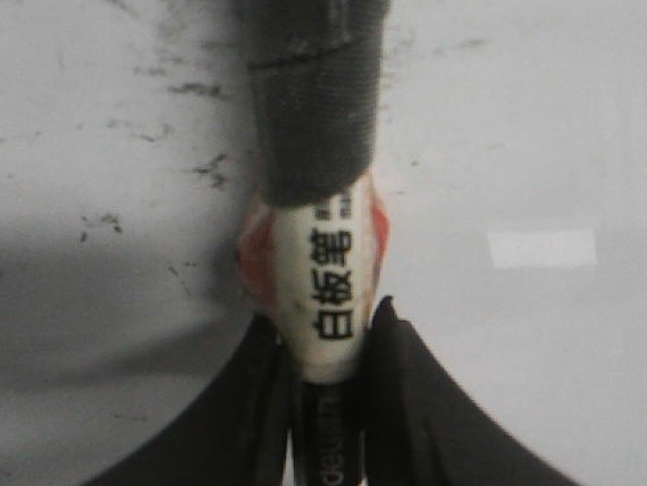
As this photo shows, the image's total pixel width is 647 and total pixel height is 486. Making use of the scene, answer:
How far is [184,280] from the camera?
5.32 inches

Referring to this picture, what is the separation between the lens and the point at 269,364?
0.101 meters

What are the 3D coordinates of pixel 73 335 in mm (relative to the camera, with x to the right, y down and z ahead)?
(-54, 20, 143)

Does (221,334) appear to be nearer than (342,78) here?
No

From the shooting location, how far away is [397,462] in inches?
3.40

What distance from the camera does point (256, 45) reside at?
0.290ft

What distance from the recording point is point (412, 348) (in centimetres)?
10.3

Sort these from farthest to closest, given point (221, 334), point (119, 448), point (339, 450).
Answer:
point (119, 448)
point (221, 334)
point (339, 450)

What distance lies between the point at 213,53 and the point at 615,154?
76 mm

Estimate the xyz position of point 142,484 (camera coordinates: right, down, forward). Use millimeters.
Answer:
(-18, 24, 67)

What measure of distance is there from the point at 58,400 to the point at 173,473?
97mm

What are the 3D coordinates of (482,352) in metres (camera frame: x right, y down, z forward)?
(0.037, 0.025, 0.151)

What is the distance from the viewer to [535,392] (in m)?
0.159

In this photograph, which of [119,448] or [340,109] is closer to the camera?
[340,109]

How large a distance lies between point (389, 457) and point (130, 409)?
0.280 ft

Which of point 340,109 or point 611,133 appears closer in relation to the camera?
point 340,109

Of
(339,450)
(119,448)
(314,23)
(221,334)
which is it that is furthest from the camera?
(119,448)

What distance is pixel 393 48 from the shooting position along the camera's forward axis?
0.108 metres

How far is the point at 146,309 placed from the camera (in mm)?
139

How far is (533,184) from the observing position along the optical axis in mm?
125

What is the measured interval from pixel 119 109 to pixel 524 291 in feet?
0.296

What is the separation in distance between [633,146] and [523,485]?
0.079 meters

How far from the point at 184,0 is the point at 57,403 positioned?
0.100m
